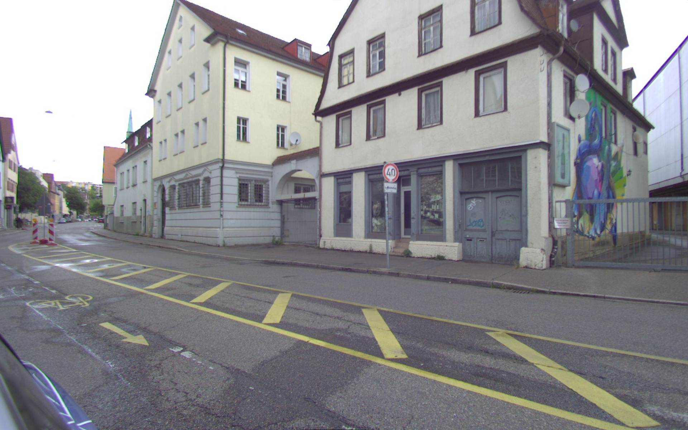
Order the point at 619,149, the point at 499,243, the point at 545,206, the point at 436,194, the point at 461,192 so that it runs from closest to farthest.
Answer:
the point at 545,206 → the point at 499,243 → the point at 461,192 → the point at 436,194 → the point at 619,149

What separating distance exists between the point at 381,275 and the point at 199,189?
15305 millimetres

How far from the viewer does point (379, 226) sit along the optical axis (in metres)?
15.2

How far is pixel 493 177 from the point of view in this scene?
14.5m

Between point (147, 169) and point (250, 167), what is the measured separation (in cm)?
1342

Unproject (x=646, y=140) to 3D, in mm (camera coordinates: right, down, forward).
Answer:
(17576, -4089, 20426)

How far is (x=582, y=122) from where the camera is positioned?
42.6ft

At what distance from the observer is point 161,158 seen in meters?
25.8

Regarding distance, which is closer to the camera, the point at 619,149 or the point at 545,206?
the point at 545,206

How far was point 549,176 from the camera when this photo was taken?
10.8 m

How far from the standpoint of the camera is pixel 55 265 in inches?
467

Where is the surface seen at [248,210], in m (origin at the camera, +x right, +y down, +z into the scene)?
(-5.09, -0.16, 20.12)

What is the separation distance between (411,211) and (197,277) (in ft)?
26.2

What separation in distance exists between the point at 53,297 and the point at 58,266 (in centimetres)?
608

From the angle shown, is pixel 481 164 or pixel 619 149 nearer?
pixel 481 164

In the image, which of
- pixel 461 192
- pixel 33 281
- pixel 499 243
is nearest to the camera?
pixel 33 281

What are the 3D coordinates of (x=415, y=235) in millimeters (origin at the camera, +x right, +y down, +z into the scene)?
(2951, 793, 13654)

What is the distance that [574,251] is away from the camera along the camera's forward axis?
10553 millimetres

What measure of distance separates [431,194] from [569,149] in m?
4.59

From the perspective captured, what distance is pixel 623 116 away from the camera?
676 inches

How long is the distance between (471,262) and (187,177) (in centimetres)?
1757

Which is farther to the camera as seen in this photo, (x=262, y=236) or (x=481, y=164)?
(x=262, y=236)

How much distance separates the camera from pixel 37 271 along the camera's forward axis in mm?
10542
